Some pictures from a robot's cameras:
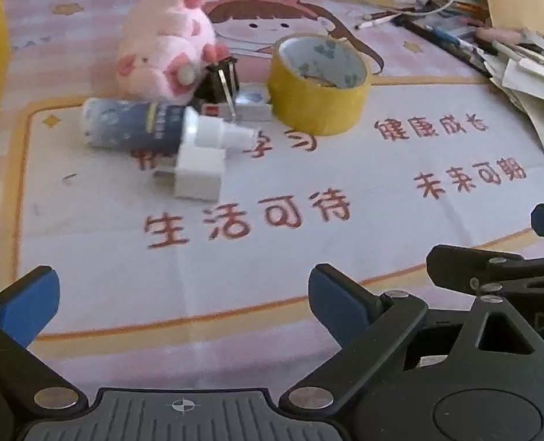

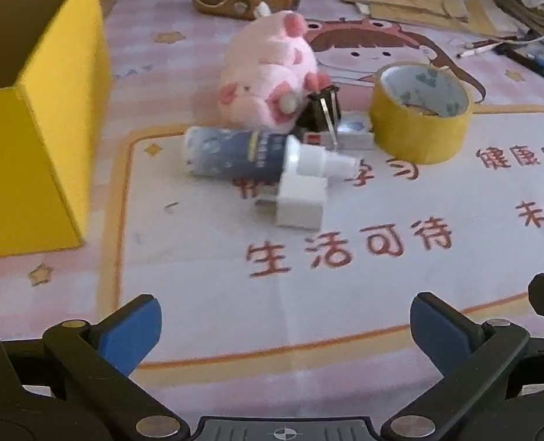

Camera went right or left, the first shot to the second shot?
left
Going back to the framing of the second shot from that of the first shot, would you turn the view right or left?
left
